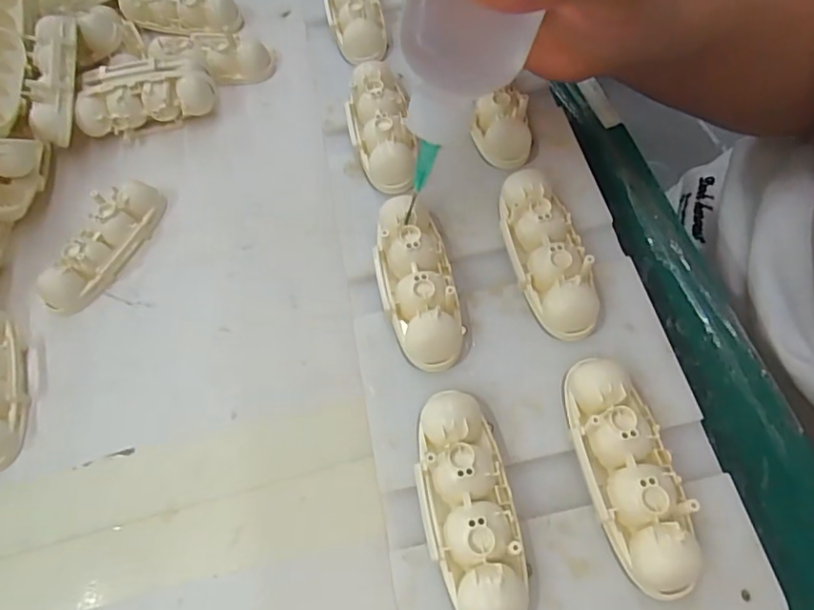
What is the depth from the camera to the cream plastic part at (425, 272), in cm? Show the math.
Edge pixels: (395, 196), (440, 372)
True size across the view: about 6.2 cm
Size in the image = sqrt((440 - 395)^2 + (372 - 196)^2) = 182 px
Focal length: about 550 px
Depth = focal length * true size / size in the image = 550 * 6.2 / 182 = 18.7 cm
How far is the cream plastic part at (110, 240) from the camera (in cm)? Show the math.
Edge pixels: (145, 183), (56, 312)
True size across the view: about 6.5 cm
Size in the image = sqrt((145 - 56)^2 + (312 - 183)^2) = 157 px
Depth = focal length * true size / size in the image = 550 * 6.5 / 157 = 22.8 cm
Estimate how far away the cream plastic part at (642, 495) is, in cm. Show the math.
Edge pixels: (579, 361), (687, 595)
True size across the view: about 7.2 cm
Size in the image = sqrt((687 - 579)^2 + (595 - 361)^2) = 258 px
Depth = focal length * true size / size in the image = 550 * 7.2 / 258 = 15.3 cm
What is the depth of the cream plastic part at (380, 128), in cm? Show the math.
Edge pixels: (368, 62), (392, 196)
True size across the view: about 5.5 cm
Size in the image = sqrt((392 - 368)^2 + (196 - 62)^2) = 136 px
Depth = focal length * true size / size in the image = 550 * 5.5 / 136 = 22.2 cm
